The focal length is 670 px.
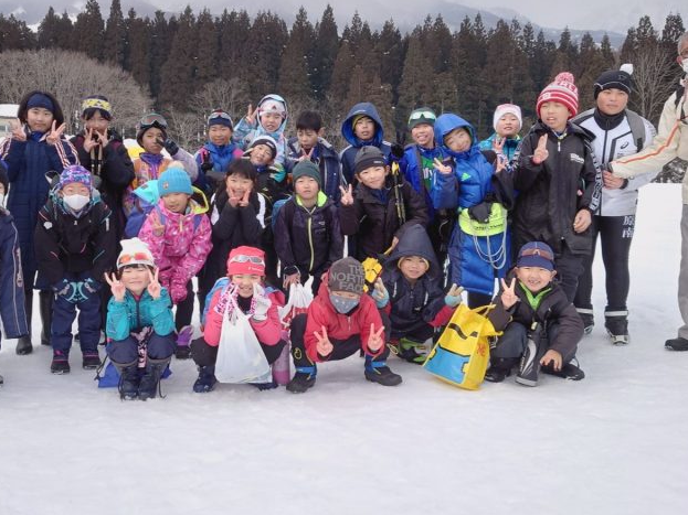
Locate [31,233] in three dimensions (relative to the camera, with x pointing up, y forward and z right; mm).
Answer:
(184, 4914, -2384)

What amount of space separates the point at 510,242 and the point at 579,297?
796 mm

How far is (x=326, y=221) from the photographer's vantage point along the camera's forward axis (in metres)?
5.20

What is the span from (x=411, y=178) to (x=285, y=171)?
1.08 metres

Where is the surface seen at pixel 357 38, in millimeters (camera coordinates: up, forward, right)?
(21021, 64204, 1206)

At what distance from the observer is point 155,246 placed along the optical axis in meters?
4.85

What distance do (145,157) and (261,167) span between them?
3.31 feet

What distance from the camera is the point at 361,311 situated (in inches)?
178

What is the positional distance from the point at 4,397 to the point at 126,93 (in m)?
48.7

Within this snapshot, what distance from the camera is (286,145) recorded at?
240 inches

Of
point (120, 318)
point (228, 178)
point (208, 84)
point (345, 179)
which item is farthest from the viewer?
point (208, 84)

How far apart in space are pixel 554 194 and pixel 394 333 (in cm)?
161

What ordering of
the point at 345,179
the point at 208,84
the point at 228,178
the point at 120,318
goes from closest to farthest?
1. the point at 120,318
2. the point at 228,178
3. the point at 345,179
4. the point at 208,84

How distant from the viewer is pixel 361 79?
5178 cm

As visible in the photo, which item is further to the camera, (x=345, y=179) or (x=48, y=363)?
(x=345, y=179)

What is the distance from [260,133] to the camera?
615 centimetres

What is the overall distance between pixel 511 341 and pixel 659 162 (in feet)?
6.32

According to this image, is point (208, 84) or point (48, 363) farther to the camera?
point (208, 84)

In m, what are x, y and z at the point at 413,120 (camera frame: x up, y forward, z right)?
(1.15, 5.69, 0.57)

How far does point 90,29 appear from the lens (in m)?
59.7

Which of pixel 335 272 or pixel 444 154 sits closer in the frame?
pixel 335 272

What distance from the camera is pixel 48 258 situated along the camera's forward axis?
4.54m

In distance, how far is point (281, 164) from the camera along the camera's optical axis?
5747 mm
